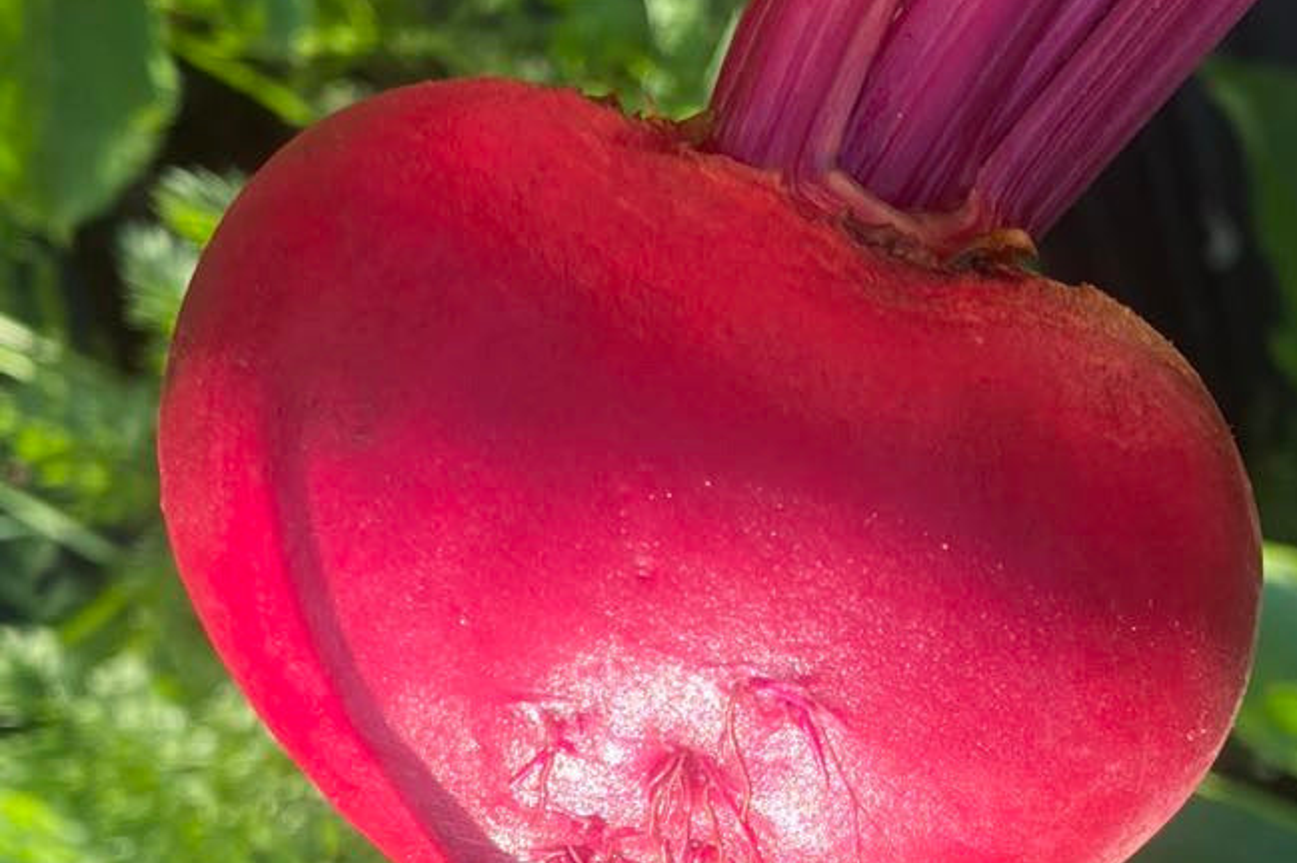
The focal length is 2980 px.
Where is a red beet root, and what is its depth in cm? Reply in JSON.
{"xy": [694, 542], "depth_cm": 20.8}
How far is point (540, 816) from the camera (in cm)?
22.1
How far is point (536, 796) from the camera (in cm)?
22.0
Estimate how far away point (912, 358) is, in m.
0.210
